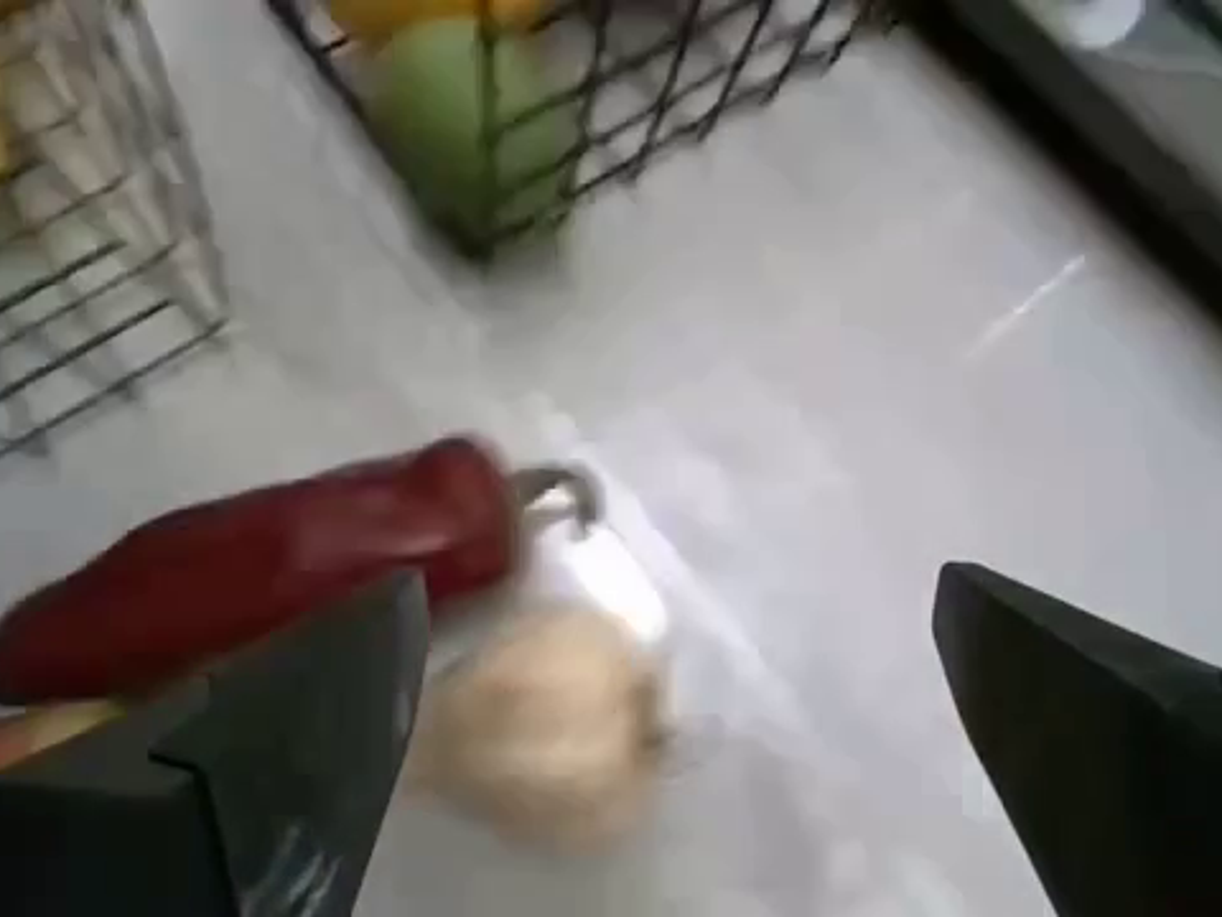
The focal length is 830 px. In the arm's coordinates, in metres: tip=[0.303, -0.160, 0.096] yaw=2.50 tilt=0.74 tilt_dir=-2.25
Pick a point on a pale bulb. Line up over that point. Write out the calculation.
Pale bulb: at (543, 714)
Where the gripper would land: (639, 665)
Error right in the image ≈ -0.019 m
Error up in the image ≈ -0.009 m
Image right, in the arm's axes = (cos(yaw), sin(yaw)) = (cos(2.50), sin(2.50)) = (-0.801, 0.598)
Image up, in the arm's axes = (-sin(yaw), cos(yaw)) = (-0.598, -0.801)
Move = error right × image right + error up × image up = -0.019 × (-0.801, 0.598) + (-0.009) × (-0.598, -0.801) = (0.021, -0.004) m
Target = tip + move = (0.303, -0.160) + (0.021, -0.004) = (0.324, -0.164) m
Length of the move = √(0.021² + (-0.004)²) = 0.021 m
Lined up before moving (within 0.02 m)? 0.021 ≥ 0.02, so no
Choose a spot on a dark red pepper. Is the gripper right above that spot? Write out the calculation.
Dark red pepper: at (266, 574)
Where the gripper would land: (639, 665)
Error right in the image ≈ -0.079 m
Error up in the image ≈ 0.020 m
Image right, in the arm's axes = (cos(yaw), sin(yaw)) = (cos(2.50), sin(2.50)) = (-0.801, 0.598)
Image up, in the arm's axes = (-sin(yaw), cos(yaw)) = (-0.598, -0.801)
Move = error right × image right + error up × image up = -0.079 × (-0.801, 0.598) + 0.020 × (-0.598, -0.801) = (0.051, -0.063) m
Target = tip + move = (0.303, -0.160) + (0.051, -0.063) = (0.354, -0.223) m
Length of the move = √(0.051² + (-0.063)²) = 0.081 m
Lined up (within 0.02 m)? 0.081 ≥ 0.02, so no
